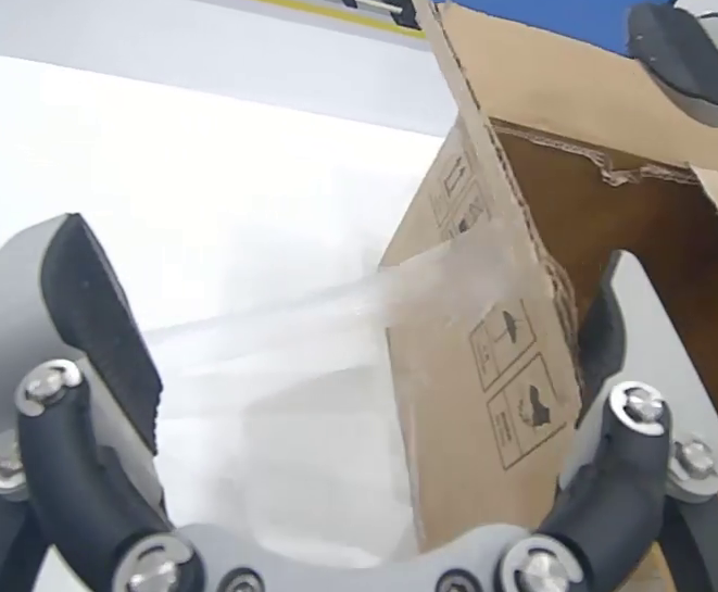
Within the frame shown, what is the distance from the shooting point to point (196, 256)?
1.292 ft

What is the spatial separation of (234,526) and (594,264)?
1.136 feet

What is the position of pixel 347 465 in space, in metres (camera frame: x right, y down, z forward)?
(-0.007, 0.105, 0.337)

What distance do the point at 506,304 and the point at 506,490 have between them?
8.3 centimetres

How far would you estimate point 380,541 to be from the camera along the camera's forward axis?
1.041ft

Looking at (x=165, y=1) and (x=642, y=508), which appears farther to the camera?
(x=165, y=1)

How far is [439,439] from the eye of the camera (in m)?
0.307

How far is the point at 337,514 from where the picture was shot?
31.8 centimetres

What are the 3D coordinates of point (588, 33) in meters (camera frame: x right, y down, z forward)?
(1.274, -1.452, 2.714)

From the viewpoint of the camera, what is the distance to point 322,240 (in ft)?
1.471

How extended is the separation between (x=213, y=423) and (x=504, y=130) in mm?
264

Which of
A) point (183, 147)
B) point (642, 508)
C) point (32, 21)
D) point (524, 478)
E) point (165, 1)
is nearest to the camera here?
point (642, 508)

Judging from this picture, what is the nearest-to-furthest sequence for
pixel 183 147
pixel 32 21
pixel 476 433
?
pixel 476 433 → pixel 183 147 → pixel 32 21

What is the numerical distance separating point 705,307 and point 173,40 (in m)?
1.855

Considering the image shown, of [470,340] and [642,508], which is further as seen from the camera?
[470,340]

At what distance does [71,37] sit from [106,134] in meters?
1.504

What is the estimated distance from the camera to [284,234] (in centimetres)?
43.8

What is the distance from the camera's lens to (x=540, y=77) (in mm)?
375

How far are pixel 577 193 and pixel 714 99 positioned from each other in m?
0.209

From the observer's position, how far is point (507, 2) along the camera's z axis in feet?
8.133

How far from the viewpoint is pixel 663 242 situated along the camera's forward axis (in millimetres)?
431

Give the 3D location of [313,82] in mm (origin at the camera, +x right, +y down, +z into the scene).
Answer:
(-169, -804, 1867)

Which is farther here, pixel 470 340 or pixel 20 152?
pixel 20 152
